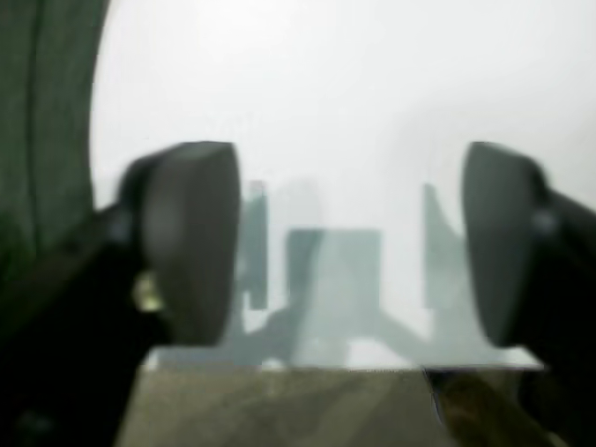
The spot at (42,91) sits 163 mm from the camera.
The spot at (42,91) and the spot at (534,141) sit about 169 mm from each other.
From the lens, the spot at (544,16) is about 160 mm away.
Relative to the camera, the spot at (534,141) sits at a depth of 171 mm.
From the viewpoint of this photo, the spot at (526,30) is 162 mm away.
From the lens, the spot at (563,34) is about 162 mm away.
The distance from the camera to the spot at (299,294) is 185 mm.
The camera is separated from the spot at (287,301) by 185 mm.
